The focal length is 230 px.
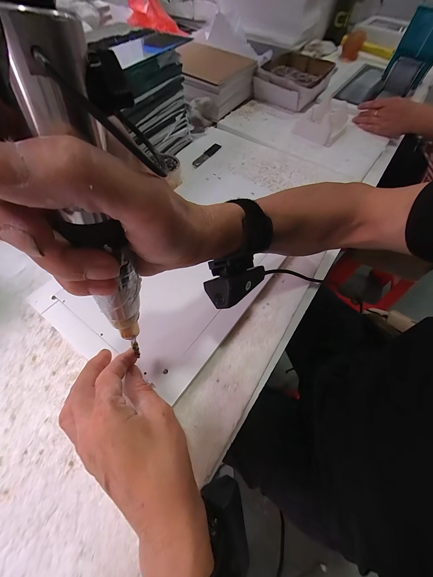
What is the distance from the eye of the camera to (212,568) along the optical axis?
168 mm

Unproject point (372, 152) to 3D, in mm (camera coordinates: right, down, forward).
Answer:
(383, -334, 574)

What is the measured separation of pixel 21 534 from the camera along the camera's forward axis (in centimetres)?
21.4

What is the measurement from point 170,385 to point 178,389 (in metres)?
0.011

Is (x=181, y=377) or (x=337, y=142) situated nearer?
(x=181, y=377)

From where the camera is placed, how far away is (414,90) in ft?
2.403

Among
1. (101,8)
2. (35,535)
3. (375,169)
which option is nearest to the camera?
(35,535)

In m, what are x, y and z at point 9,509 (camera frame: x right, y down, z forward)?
(-0.196, 0.210, 0.222)

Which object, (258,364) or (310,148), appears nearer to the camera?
(258,364)

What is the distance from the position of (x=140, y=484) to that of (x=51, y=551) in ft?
0.450

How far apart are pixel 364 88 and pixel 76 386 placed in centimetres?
111.4

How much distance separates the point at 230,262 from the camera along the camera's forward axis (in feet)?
0.712

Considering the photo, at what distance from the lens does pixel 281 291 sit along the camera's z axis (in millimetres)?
361

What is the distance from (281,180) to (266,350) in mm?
384

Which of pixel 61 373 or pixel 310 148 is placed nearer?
pixel 61 373

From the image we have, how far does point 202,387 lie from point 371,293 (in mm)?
1487

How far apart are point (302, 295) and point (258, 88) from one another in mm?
676

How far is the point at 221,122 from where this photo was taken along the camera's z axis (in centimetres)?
64.0

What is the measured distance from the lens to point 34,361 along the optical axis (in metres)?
0.298

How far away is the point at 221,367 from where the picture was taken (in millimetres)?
296

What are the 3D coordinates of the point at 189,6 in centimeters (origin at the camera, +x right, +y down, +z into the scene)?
(-12.8, -133.6, 110.8)

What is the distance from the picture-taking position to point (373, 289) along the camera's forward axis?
1.403 meters

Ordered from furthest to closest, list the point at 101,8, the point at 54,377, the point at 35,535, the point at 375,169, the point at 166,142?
the point at 101,8 > the point at 375,169 > the point at 166,142 > the point at 54,377 > the point at 35,535
